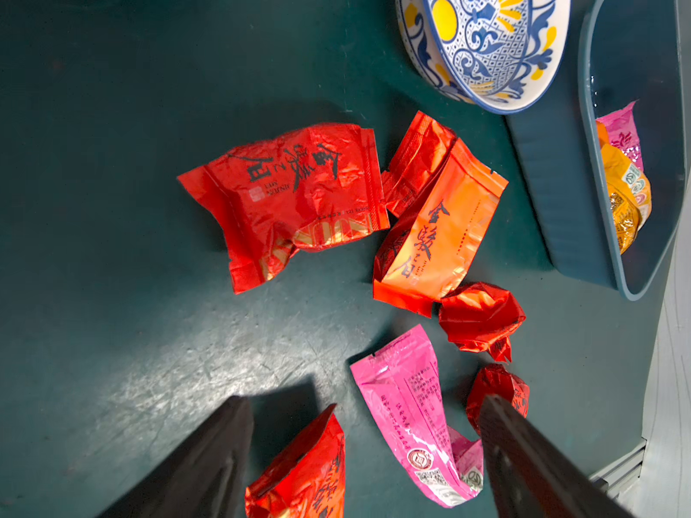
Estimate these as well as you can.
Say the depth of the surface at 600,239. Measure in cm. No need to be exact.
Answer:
Roughly 21 centimetres.
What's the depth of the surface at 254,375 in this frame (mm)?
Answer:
About 160 millimetres from the camera.
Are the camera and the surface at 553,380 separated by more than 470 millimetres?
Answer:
Nope
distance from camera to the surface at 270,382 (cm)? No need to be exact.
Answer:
17 centimetres from the camera.
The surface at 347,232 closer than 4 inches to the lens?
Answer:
Nope
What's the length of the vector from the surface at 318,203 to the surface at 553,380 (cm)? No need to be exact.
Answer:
Around 35 centimetres.
